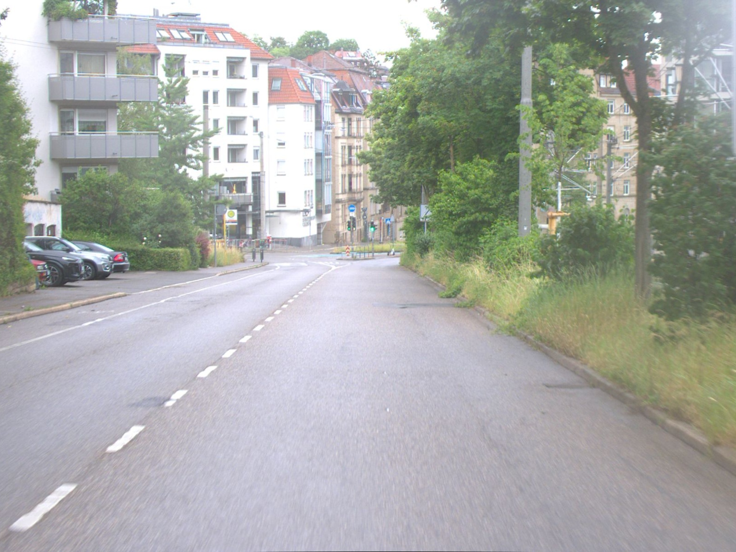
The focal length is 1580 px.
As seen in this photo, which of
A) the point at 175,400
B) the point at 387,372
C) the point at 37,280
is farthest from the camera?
the point at 37,280

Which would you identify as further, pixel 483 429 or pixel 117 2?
pixel 117 2

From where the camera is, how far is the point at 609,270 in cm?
2413

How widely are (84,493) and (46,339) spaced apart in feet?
48.6

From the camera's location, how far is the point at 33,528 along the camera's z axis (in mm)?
8158

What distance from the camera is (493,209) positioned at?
44.9 metres

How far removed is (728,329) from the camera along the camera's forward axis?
13604mm

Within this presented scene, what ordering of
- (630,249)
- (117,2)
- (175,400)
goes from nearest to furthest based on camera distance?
1. (175,400)
2. (630,249)
3. (117,2)

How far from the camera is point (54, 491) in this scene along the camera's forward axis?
9.35 m

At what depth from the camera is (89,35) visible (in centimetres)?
7633

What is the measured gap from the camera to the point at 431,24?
4990cm

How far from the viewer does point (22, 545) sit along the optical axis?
7721mm

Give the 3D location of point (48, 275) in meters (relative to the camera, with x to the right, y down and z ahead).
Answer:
(-8.32, -0.01, 41.02)

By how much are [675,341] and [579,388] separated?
5.02 ft

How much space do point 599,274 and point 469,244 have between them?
28.7 metres

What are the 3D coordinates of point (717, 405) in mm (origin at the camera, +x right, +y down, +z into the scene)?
(2646, 972, 11918)

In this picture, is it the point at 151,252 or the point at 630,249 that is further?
the point at 151,252

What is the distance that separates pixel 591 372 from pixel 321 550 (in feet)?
34.7

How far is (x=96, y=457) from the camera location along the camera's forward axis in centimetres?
1067

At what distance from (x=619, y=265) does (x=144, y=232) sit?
52467 mm

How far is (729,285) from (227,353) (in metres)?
8.08

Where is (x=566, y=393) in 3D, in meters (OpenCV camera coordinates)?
(1.99, 1.17, 15.83)

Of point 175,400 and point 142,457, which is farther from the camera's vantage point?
point 175,400
